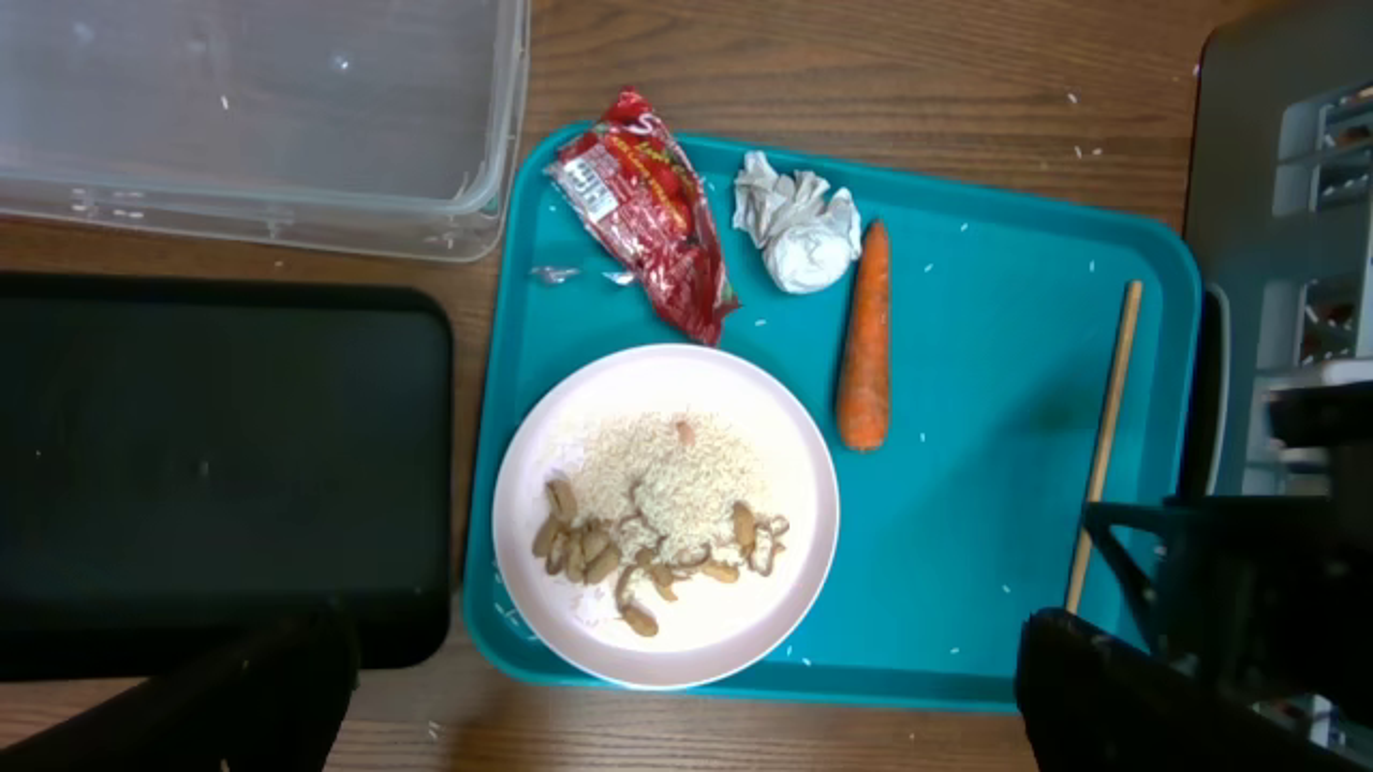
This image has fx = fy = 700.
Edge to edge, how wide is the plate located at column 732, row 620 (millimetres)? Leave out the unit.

187

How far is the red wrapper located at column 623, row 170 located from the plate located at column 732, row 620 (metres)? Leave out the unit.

0.253

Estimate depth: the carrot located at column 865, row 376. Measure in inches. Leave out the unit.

15.0

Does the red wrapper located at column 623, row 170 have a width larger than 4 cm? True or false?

true

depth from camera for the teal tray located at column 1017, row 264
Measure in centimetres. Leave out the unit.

41.8

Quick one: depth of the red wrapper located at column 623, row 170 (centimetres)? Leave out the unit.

36.6

